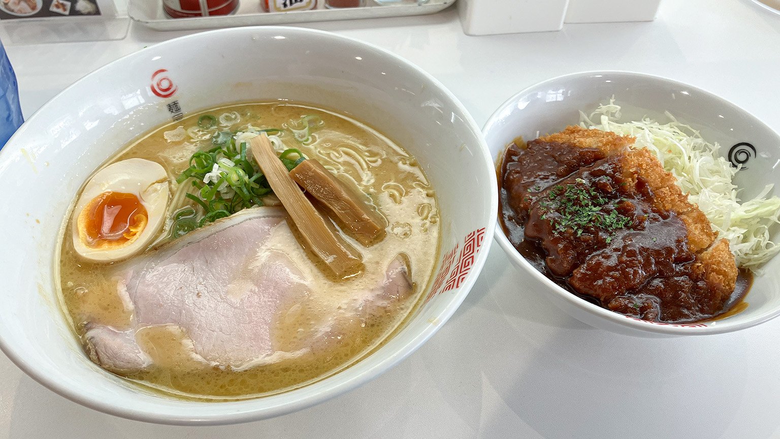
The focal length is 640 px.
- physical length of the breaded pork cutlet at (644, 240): 109 mm
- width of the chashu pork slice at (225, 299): 60 mm
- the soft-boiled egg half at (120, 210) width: 39 mm
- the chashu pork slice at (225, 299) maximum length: 133 mm
